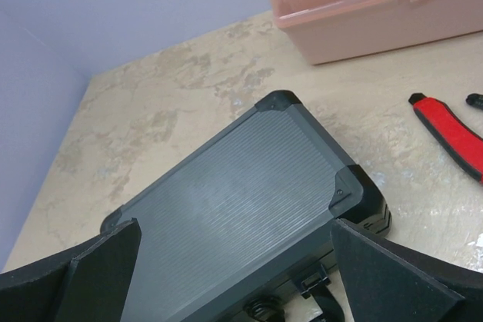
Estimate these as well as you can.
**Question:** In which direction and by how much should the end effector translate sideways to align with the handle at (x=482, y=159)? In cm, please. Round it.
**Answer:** 26 cm right.

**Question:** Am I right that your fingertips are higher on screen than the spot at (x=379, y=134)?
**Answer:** No.

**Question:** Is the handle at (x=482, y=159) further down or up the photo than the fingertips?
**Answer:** Up.

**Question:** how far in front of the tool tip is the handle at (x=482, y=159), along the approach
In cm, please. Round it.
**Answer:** Roughly 16 cm.

